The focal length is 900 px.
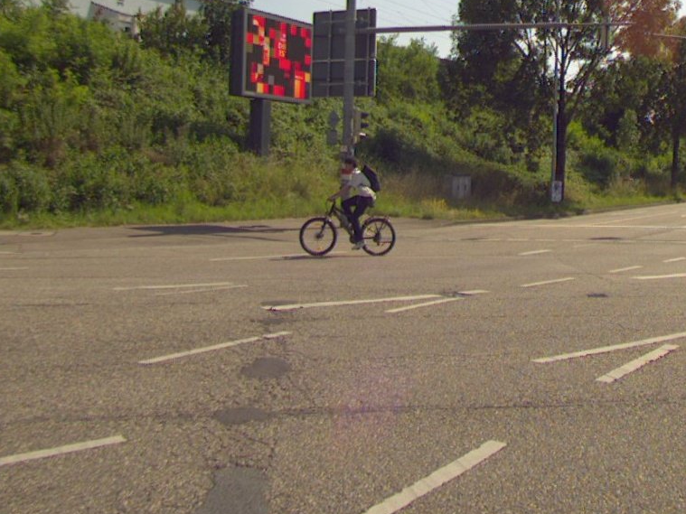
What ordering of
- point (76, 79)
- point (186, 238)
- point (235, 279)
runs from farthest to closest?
point (76, 79)
point (186, 238)
point (235, 279)

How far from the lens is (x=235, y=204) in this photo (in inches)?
1025

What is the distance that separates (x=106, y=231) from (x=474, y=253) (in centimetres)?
913

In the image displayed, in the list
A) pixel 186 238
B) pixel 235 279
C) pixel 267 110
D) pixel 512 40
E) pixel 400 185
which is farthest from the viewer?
pixel 512 40

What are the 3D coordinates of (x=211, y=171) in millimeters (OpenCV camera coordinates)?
(-3875, -2492, 27236)

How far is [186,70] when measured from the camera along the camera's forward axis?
34.4 meters

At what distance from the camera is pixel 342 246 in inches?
756

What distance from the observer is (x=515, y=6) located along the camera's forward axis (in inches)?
1649

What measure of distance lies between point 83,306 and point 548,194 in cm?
3091

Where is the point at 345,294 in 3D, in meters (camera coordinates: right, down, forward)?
(0.05, 0.41, 10.31)

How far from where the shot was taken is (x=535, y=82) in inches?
1740

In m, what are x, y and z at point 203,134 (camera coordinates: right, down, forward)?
(-4.43, -3.83, 29.25)

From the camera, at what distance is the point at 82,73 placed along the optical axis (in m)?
28.6

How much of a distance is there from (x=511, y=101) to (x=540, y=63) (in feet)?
25.0

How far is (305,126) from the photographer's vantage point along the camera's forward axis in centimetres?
3554

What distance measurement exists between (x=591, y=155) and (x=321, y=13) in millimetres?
38475

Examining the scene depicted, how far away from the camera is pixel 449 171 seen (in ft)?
130

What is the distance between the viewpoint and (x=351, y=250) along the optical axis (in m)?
18.0

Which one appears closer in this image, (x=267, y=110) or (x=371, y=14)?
(x=371, y=14)

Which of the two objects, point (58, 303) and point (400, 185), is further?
point (400, 185)

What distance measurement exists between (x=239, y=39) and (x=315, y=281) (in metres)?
18.9

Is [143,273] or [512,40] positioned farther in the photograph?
[512,40]

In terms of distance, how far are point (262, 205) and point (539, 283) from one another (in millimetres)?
16239
